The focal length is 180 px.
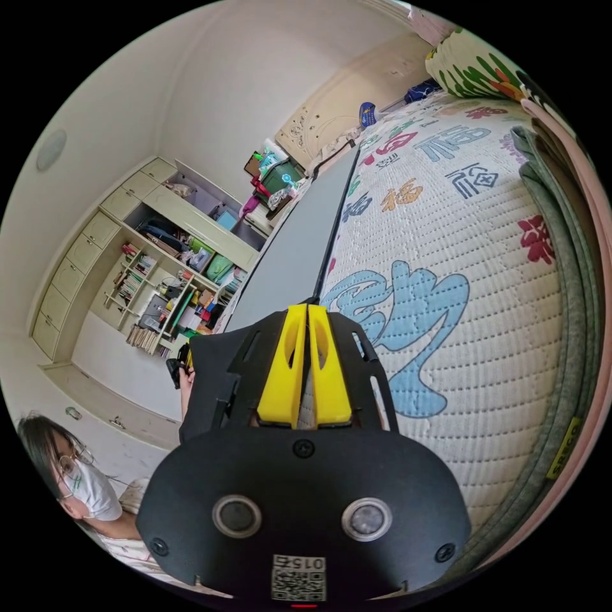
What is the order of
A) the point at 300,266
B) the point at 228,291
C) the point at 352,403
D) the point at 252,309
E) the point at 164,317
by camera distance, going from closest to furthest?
the point at 352,403 < the point at 300,266 < the point at 252,309 < the point at 164,317 < the point at 228,291

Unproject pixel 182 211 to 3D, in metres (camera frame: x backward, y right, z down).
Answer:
(-2.568, -2.302, -1.905)

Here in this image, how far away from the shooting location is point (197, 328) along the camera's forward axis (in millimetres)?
2886

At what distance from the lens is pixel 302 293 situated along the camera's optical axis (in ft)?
1.093

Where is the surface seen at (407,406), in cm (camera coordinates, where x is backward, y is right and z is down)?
(-12.5, 8.3, 7.6)

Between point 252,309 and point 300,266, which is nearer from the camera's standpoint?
point 300,266

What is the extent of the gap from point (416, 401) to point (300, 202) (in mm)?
1292

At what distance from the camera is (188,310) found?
282.9 cm

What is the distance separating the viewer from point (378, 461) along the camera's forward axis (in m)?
0.041

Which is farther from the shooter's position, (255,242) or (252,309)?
(255,242)

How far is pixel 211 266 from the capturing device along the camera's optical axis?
295.8cm

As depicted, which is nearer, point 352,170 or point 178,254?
point 352,170

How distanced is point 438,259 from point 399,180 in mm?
257

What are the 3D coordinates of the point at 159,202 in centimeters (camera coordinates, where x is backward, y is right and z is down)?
(-226.4, -269.0, -204.1)

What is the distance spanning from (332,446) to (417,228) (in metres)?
0.258

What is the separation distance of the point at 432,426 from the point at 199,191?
448.2 cm

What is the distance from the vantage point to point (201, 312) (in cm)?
299.7

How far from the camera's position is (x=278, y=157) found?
1.985m

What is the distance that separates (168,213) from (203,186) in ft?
3.072

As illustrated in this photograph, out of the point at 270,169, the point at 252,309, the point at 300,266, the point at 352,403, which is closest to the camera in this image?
the point at 352,403

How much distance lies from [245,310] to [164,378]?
11.421 feet

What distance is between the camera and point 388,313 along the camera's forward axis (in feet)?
0.602

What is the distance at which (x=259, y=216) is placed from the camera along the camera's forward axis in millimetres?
2589
